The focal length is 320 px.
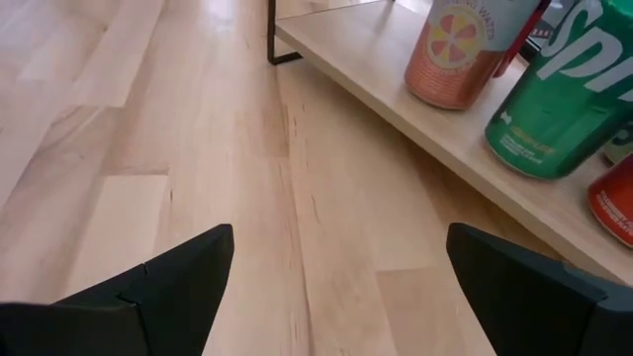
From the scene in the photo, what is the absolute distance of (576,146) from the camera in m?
0.201

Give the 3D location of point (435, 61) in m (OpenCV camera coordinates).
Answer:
(0.093, -0.090, 0.245)

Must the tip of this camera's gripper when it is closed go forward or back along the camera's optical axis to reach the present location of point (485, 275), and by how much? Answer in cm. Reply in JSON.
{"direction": "back", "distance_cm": 2.3}

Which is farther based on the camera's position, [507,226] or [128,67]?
[128,67]

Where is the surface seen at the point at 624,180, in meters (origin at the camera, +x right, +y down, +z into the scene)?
(0.190, 0.000, 0.195)

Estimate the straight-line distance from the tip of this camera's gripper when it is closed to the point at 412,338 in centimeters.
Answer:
11.9

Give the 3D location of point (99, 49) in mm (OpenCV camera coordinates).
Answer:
(-218, -131, 322)

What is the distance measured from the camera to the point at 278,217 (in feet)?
0.748

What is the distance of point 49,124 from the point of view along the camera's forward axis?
0.247m

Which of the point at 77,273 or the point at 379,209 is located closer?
the point at 77,273

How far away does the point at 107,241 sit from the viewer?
7.65 inches

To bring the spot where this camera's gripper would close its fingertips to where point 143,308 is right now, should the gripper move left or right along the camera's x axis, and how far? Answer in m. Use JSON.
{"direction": "left", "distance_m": 0.043}

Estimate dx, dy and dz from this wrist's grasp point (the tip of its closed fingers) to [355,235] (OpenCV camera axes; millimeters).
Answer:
(18, 21, 119)

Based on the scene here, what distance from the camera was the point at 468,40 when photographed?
8.78 inches

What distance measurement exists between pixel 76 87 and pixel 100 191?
127 millimetres

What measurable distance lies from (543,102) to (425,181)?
0.345ft

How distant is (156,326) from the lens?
0.211ft

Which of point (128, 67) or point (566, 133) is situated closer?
point (566, 133)

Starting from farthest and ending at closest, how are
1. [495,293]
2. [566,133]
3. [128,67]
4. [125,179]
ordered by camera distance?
[128,67] > [125,179] > [566,133] > [495,293]

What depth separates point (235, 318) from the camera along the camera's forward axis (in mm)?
179

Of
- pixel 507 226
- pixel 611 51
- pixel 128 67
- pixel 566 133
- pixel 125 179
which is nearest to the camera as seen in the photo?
pixel 611 51

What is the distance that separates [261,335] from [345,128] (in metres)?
0.197

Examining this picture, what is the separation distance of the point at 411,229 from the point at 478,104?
5.50 inches

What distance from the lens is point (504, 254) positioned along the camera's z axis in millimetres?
79

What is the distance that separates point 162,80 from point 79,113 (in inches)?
3.06

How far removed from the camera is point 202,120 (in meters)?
0.280

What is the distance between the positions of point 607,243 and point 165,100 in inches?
13.83
